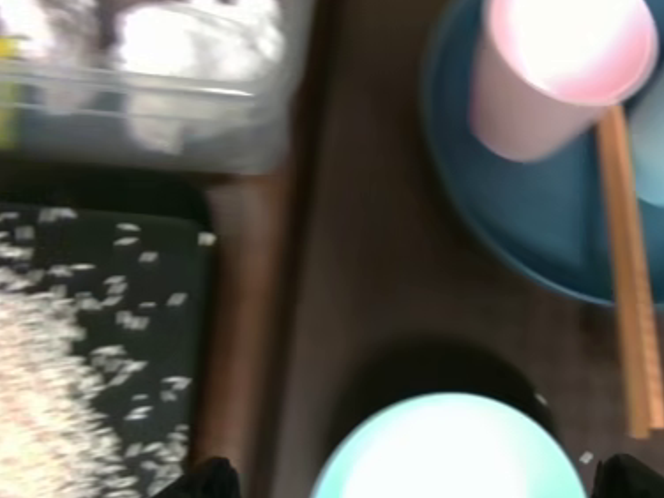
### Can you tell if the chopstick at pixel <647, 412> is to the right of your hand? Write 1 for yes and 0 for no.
1

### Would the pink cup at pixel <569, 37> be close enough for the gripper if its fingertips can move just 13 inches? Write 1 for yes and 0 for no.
1

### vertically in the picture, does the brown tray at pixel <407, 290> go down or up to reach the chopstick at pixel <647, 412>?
down

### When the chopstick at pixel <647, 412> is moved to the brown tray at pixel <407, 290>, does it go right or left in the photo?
left

